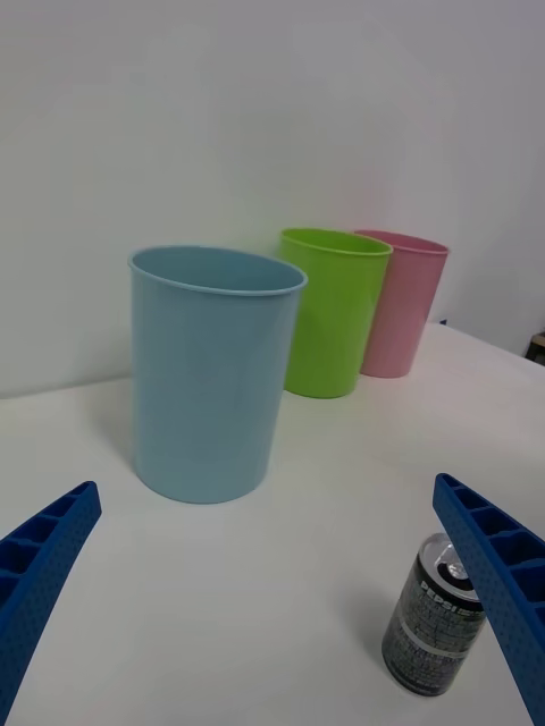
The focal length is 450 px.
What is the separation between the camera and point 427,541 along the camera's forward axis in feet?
0.990

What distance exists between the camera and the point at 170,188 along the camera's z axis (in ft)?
1.888

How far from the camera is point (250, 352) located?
0.377 m

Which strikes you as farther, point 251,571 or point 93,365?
point 93,365

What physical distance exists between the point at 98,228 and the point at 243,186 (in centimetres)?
21.3

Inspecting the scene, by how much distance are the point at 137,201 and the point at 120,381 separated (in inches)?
9.77

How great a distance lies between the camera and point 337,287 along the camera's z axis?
59.7 centimetres

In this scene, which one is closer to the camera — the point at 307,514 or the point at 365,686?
the point at 365,686

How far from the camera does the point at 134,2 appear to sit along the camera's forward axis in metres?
0.469

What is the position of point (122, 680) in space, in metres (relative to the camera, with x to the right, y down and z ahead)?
(-0.099, 0.208, 0.292)

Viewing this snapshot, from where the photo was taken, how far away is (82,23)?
451 millimetres

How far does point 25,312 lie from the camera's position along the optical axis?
539 mm

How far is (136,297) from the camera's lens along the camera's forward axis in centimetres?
37.7

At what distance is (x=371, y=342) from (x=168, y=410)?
1.430ft

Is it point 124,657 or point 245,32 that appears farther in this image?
point 245,32

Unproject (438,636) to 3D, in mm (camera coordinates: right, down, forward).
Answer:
(107, 173, 282)

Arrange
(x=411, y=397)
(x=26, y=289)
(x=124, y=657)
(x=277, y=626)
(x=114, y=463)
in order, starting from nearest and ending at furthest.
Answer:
(x=124, y=657) → (x=277, y=626) → (x=114, y=463) → (x=26, y=289) → (x=411, y=397)

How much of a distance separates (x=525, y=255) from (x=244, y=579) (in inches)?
47.75

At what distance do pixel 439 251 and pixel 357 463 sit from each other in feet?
1.368

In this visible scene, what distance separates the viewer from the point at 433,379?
31.18 inches

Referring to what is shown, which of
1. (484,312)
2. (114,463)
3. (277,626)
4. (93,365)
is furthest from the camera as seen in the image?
(484,312)

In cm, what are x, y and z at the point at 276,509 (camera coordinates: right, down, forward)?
(0.5, 14.7, 45.4)

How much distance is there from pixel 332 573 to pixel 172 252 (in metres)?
0.345
